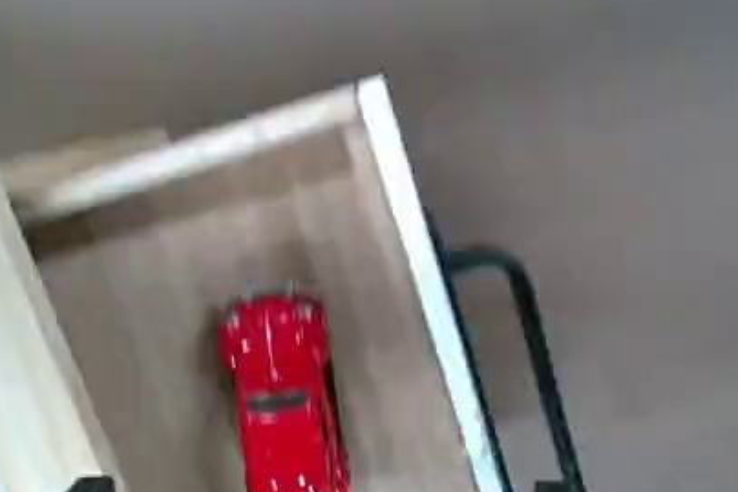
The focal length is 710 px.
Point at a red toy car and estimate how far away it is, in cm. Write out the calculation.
Position in the image: (276, 352)
Endpoints: (238, 419), (337, 404)
Apparent size = sqrt((337 - 238)**2 + (419 - 404)**2) = 100 px
True size ~ 4.2 cm
Distance = focal length * true size / apparent size = 710 * 4.2 / 100 = 29.8 cm
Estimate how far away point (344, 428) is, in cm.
32.5
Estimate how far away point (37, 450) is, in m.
0.24
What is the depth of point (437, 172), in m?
0.42
